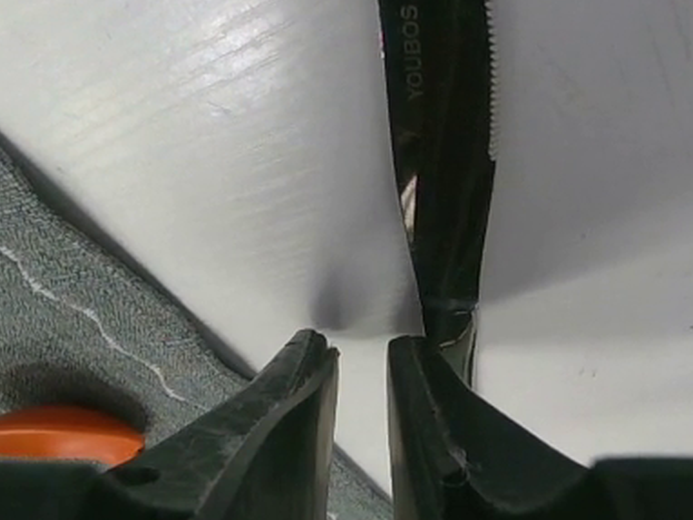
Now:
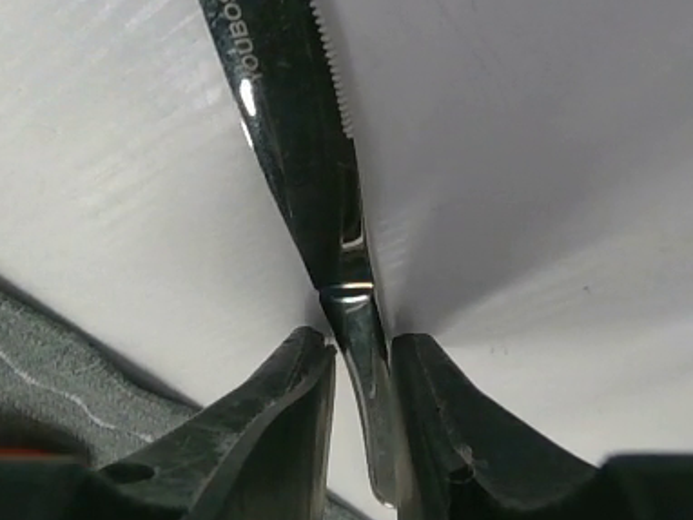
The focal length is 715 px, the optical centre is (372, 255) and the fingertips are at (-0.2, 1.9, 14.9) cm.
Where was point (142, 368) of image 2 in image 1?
[231, 348]
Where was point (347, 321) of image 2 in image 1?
[445, 329]
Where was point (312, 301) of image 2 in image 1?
[411, 303]
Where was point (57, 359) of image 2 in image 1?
[151, 329]
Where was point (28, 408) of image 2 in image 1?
[101, 371]
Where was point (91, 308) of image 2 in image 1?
[200, 286]
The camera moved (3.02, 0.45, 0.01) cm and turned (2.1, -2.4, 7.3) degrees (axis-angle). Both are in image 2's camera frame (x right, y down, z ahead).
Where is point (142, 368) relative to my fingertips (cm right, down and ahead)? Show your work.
Match in image 1: (231, 348)
Lens distortion: small
Corrected for the turn = (231, 348) rotated by (-2.1, 2.4, -7.3) degrees = (276, 389)
Disparity in x = 276 - 142 = 134 px
Pixels from centre = 276 - 372 = -96 px
Depth = (focal length * move right - pixels from centre * move ahead) / disparity = (715 * 3.02 - (-96) * 0.01) / 134 = (2159.3 - (-0.96)) / 134 = 2160.26 / 134 = 16.1 cm
Right of the camera = (x - centre x) * depth / focal length = (142 - 372) * 16.1 / 715 = -5.2 cm
Down from the camera = (y - centre y) * depth / focal length = (368 - 255) * 16.1 / 715 = 2.5 cm
Offset = (right, down, depth) - fingertips = (-5.2, 2.5, 16.1) - (-0.2, 1.9, 14.9) = (-5.0, 0.6, 1.2) cm
Between the fingers? maybe
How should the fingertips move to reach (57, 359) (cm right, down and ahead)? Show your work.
Match in image 1: (151, 329)
Lens distortion: small
Corrected for the turn = (151, 329) rotated by (-2.1, 2.4, -7.3) degrees = (195, 380)
Disparity in x = 195 - 57 = 138 px
Pixels from centre = 195 - 372 = -177 px
Depth = (focal length * move right - pixels from centre * move ahead) / disparity = (715 * 3.02 - (-177) * 0.01) / 138 = (2159.3 - (-1.77)) / 138 = 2161.07 / 138 = 15.7 cm
Right of the camera = (x - centre x) * depth / focal length = (57 - 372) * 15.7 / 715 = -6.9 cm
Down from the camera = (y - centre y) * depth / focal length = (359 - 255) * 15.7 / 715 = 2.3 cm
Offset = (right, down, depth) - fingertips = (-6.9, 2.3, 15.7) - (-0.2, 1.9, 14.9) = (-6.7, 0.4, 0.8) cm
Between the fingers? no
